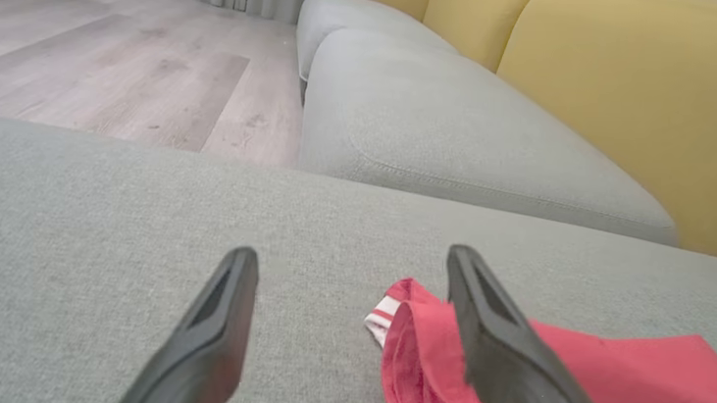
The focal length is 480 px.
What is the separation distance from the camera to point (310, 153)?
2.650ft

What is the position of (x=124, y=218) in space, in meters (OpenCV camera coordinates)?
(-0.146, 0.010, 0.295)

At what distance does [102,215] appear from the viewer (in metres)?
0.291

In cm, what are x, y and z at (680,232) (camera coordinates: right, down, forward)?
(53.4, 5.2, 79.2)

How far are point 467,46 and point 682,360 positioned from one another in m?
1.830

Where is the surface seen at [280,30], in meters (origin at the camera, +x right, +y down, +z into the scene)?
(-0.508, -1.103, 3.130)

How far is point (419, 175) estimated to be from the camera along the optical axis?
631 mm

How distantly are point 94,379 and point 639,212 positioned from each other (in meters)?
0.740

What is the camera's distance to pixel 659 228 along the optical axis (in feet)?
2.338

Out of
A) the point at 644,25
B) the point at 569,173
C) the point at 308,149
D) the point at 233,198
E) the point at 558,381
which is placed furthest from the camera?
the point at 644,25

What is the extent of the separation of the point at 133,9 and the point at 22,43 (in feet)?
3.514

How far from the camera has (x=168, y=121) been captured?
140.1 cm

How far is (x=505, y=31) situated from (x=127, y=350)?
5.680 feet

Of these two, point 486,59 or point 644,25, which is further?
point 486,59

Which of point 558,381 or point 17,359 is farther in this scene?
point 17,359

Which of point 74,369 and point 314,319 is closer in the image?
point 74,369

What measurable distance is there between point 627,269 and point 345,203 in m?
0.251

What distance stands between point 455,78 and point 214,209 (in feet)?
2.869

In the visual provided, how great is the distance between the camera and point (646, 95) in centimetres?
94.5

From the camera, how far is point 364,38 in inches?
52.06

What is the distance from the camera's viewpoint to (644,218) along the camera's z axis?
70.6 cm

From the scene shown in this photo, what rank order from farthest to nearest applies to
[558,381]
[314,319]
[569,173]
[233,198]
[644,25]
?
[644,25] → [569,173] → [233,198] → [314,319] → [558,381]

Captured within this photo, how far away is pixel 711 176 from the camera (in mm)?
764
